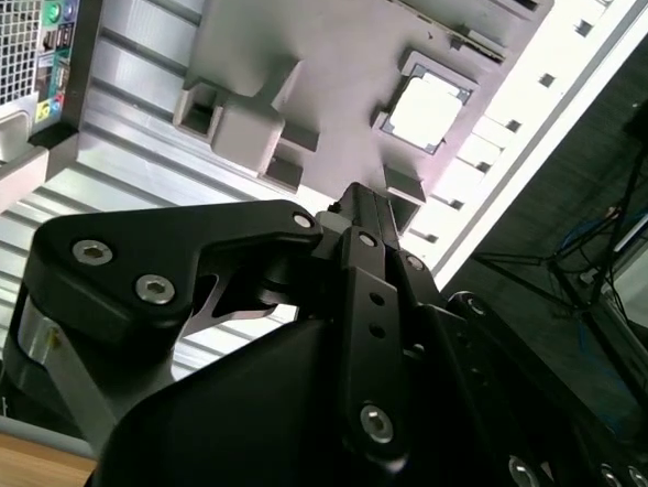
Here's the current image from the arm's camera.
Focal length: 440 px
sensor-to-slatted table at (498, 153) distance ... 35.5 cm.
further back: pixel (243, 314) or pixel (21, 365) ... Pixel (243, 314).
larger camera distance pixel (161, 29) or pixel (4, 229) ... Pixel (4, 229).
